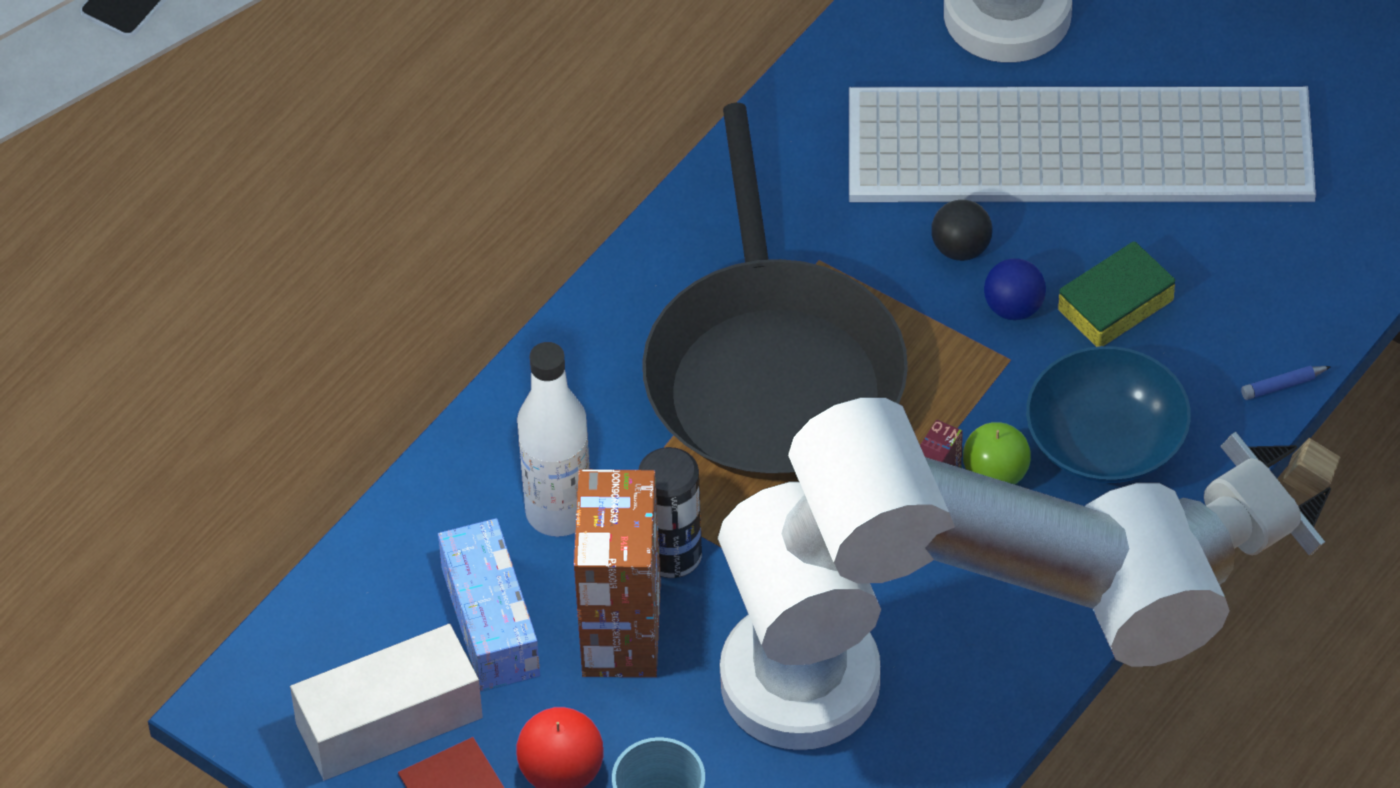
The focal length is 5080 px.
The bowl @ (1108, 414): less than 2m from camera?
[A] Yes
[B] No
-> [B]
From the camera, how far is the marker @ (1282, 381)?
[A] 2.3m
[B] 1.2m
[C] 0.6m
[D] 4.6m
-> [D]
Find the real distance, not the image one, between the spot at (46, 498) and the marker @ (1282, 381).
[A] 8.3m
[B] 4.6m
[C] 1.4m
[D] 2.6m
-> [C]
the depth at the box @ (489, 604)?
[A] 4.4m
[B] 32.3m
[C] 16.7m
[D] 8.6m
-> [A]
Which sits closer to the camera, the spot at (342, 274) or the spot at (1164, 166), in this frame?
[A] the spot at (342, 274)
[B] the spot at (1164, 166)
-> [B]
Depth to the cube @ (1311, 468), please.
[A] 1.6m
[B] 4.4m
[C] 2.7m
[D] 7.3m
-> [B]
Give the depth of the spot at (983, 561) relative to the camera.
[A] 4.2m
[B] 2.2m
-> [A]
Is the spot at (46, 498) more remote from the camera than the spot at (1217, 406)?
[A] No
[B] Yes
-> [B]
